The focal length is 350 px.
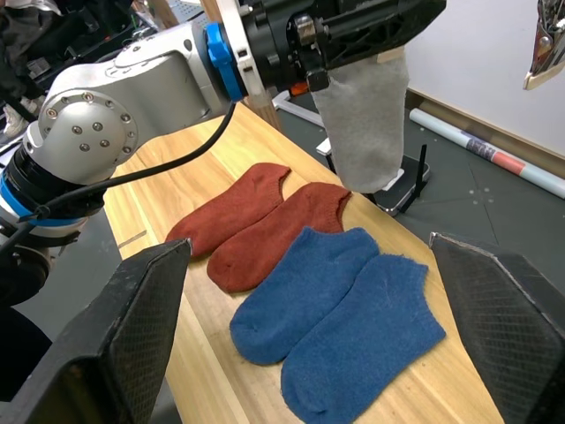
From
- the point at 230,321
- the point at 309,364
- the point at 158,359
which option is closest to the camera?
the point at 158,359

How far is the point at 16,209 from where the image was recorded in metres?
0.230

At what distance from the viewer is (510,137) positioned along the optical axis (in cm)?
102.9

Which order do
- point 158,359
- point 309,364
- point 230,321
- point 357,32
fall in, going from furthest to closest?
point 230,321 → point 309,364 → point 357,32 → point 158,359

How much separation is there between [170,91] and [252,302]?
0.227 metres

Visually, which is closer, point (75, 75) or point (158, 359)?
point (158, 359)

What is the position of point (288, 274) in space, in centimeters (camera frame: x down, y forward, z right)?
(6.9, 36.6, 0.6)

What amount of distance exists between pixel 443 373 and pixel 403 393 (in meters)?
0.036

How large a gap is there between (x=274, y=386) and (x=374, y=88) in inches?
10.87

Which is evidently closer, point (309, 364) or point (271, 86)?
point (271, 86)

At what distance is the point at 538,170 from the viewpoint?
38.79 inches

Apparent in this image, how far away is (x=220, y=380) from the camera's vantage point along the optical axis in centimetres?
32.9

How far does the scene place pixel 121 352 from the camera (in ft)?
0.197

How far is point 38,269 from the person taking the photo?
262mm

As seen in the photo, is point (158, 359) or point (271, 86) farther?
point (271, 86)

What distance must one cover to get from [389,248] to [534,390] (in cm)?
30.5

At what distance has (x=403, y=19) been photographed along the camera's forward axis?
0.194 metres

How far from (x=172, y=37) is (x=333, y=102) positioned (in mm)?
147

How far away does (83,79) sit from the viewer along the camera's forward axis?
0.669 ft

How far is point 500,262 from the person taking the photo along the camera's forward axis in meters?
0.073

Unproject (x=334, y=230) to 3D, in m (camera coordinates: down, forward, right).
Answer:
(0.025, 0.386, 0.058)

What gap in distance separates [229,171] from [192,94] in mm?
307

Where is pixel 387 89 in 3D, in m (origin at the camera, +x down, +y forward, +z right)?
(-0.102, 0.292, 0.090)
